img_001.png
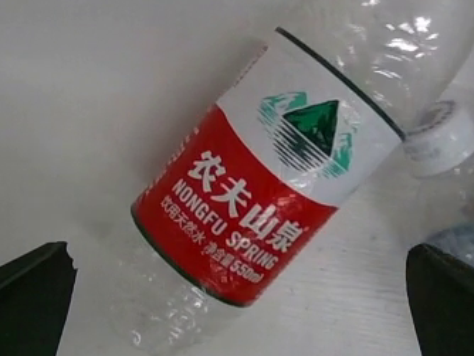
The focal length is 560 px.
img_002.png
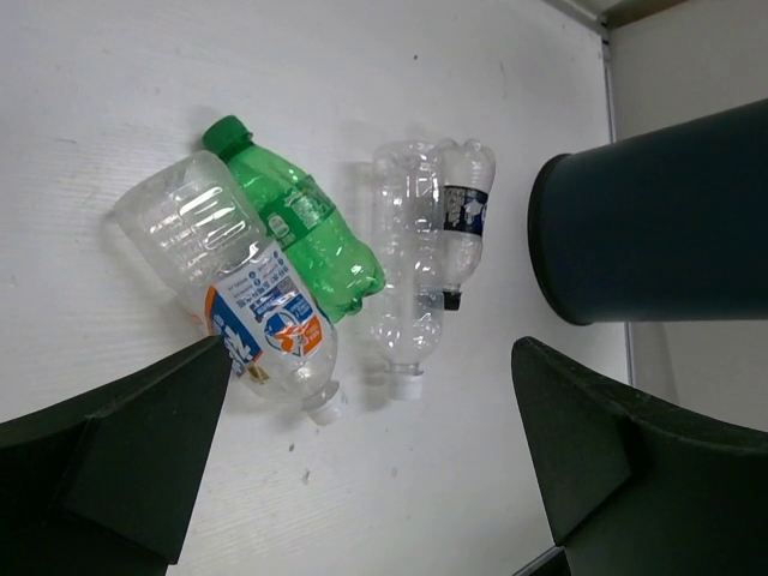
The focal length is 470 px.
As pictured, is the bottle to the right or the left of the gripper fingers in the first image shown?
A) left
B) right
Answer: B) right
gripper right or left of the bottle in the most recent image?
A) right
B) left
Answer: A) right
